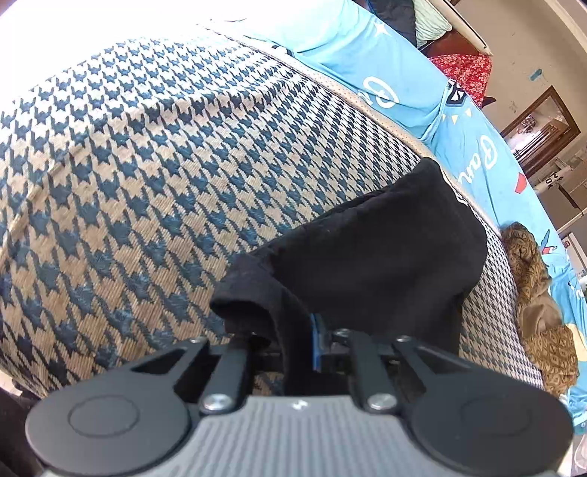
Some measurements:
Measured in 3D, the distance from the brown patterned cloth at (535,295) to the blue printed sheet at (405,82) is 55.0 cm.
Measured in 3D, the distance from the surface at (155,175) to the surface at (403,33) is 135.7 cm.
Measured in 3D, the distance from the surface at (467,321) to the surface at (135,47) is 52.1 cm.
Measured in 3D, the distance from the surface at (327,232) to the surface at (434,200) is 21.2 cm.
By my estimate, the brown patterned cloth at (535,295) is 45.3 cm from the camera.
The image puts the blue printed sheet at (405,82) at a depth of 44.4 cm.
